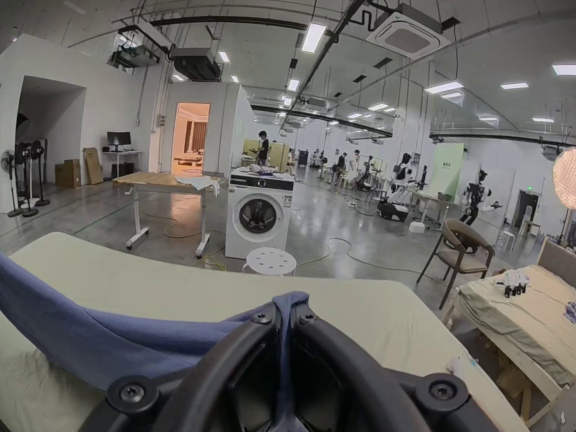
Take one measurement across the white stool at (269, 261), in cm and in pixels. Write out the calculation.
Real span ≈ 31.5 cm
Edge pixels: (246, 257), (296, 266)
Span in pixels = √((296 − 246)² + (266 − 257)²) = 51 px
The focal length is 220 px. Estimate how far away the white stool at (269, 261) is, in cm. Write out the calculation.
Depth = focal length × real span / span in pixels = 220 × 31.5 / 51 = 135.9 cm
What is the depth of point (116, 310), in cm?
49.4
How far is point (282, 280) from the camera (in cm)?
88.2
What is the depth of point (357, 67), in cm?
733.2
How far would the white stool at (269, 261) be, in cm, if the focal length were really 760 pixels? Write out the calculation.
Depth = focal length × real span / span in pixels = 760 × 31.5 / 51 = 469.4 cm
